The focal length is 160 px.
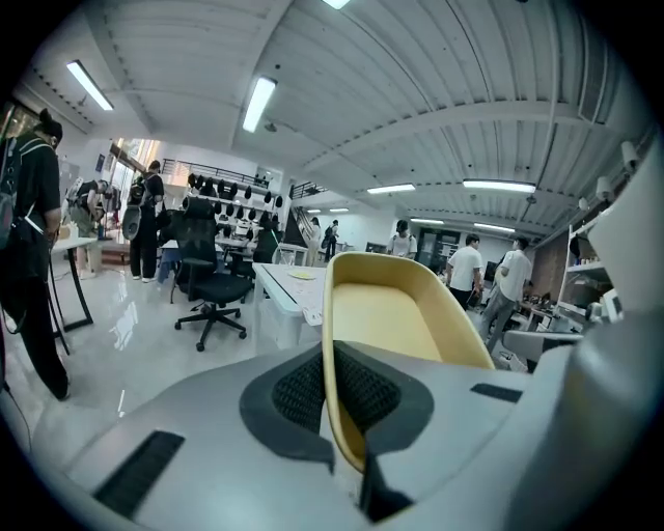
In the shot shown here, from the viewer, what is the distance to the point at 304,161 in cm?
359.6

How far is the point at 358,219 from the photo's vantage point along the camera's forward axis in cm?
599.7

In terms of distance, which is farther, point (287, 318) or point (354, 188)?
point (354, 188)

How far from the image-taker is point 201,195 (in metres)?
2.392

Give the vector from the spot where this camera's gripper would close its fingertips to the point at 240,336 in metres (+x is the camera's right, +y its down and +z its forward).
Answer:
(-0.884, 0.621, 1.193)

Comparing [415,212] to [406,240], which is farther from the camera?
[415,212]

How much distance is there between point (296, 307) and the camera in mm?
460

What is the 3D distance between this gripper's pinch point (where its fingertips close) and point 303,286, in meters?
0.570

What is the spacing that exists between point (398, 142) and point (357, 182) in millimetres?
2279

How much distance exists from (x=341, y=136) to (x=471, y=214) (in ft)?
15.566

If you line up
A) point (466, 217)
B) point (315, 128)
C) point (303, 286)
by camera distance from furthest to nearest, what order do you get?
point (466, 217)
point (315, 128)
point (303, 286)

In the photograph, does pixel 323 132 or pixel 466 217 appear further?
pixel 466 217

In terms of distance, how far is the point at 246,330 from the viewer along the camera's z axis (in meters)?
1.447

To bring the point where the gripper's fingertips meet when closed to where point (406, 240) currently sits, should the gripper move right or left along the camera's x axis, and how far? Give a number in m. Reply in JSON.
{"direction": "right", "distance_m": 1.223}

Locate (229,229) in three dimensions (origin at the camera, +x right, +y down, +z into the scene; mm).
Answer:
(-2105, -754, 2865)

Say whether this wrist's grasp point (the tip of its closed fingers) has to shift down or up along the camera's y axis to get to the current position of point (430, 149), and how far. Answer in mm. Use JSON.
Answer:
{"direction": "up", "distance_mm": 2061}

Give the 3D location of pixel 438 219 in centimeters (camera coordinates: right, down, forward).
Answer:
(382.7, -169.0, 490.4)

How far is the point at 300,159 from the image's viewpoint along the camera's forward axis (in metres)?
3.527

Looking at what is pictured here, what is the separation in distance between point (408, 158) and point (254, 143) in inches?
132.53

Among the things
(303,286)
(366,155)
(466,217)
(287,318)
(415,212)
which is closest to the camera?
(287,318)

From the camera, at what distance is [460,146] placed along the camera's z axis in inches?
66.70

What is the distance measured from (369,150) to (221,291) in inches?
132.52

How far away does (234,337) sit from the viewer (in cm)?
129.2

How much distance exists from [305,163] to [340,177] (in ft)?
3.752

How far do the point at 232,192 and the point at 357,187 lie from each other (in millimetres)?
3683

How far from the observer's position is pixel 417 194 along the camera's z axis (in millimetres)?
4078

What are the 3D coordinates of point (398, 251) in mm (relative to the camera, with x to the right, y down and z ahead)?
(1133, -249, 2533)
